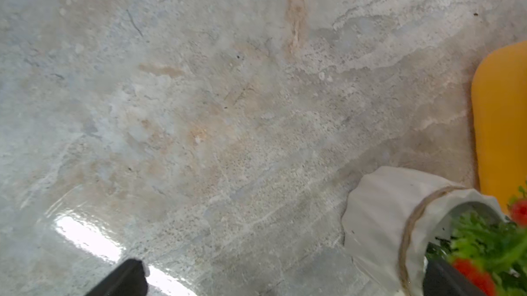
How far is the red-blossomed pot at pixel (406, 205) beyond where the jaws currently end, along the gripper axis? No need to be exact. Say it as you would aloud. Seventy-six millimetres
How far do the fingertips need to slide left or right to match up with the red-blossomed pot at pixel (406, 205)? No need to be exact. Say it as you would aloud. Right: seventy-six millimetres
